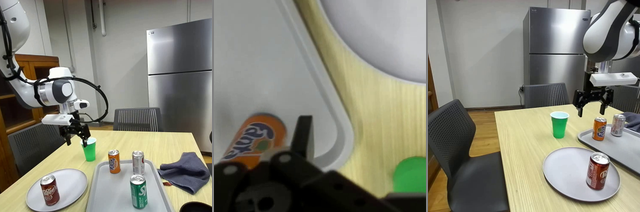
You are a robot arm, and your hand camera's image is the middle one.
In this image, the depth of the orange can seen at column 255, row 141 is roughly 31.2 cm.
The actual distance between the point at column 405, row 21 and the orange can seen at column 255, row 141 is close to 19.3 cm.
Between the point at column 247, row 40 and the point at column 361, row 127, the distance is 16.4 cm.
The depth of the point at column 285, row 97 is 35.5 cm.
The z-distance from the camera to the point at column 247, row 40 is 32.8 cm.
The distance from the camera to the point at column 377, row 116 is 36.1 cm.
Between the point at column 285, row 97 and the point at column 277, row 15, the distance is 9.3 cm.
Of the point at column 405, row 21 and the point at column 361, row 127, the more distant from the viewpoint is the point at column 361, row 127.
